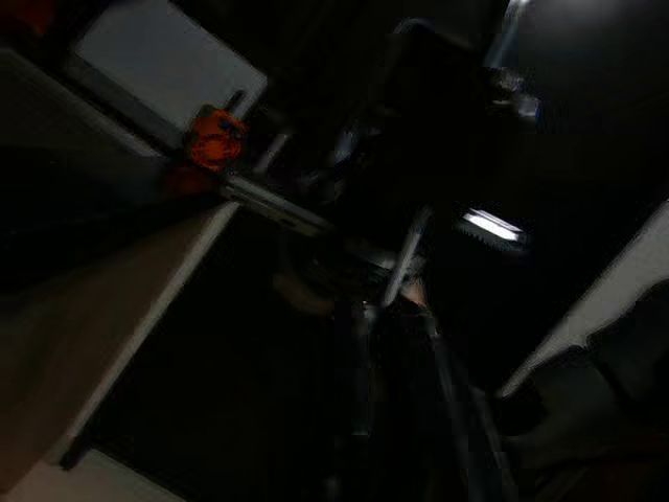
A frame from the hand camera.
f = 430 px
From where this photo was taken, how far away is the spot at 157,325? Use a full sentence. The spot at 157,325 has a depth from the camera of 0.98 meters.
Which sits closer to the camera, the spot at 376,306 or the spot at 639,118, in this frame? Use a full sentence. Weighing the spot at 376,306 against the spot at 639,118 for camera distance, the nearer is the spot at 376,306.
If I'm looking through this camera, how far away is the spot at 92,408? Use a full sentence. In this image, the depth of the spot at 92,408 is roughly 0.96 meters.
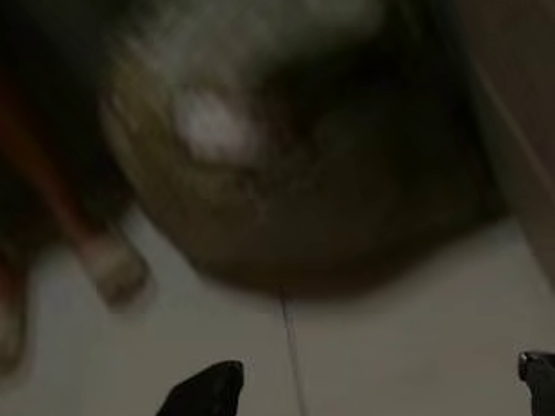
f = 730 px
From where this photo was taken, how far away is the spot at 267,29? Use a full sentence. The spot at 267,29 has a depth from the camera of 0.99 meters.
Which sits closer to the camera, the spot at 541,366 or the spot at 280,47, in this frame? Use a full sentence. Weighing the spot at 541,366 against the spot at 280,47 for camera distance, the nearer is the spot at 541,366.
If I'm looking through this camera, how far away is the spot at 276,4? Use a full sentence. In this image, the depth of the spot at 276,4 is roughly 1.03 meters.
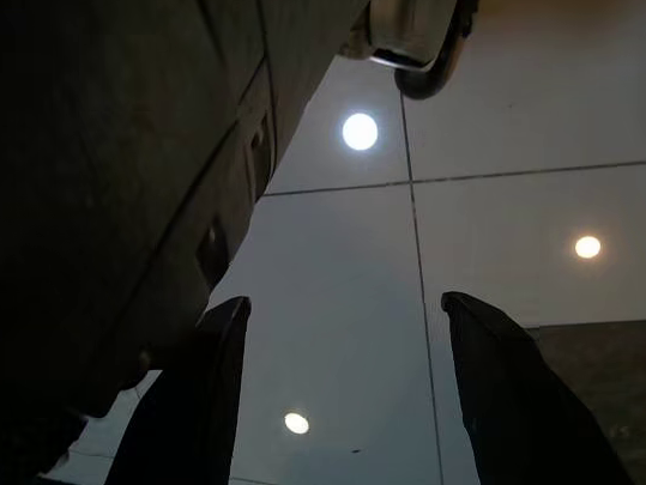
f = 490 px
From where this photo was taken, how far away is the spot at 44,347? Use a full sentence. The spot at 44,347 has a depth from the camera of 0.06 meters.
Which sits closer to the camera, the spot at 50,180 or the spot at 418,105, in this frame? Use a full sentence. Weighing the spot at 50,180 against the spot at 418,105 for camera distance, the nearer is the spot at 50,180.
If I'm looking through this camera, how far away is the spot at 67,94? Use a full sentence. In this image, the depth of the spot at 67,94 is roughly 0.07 meters.
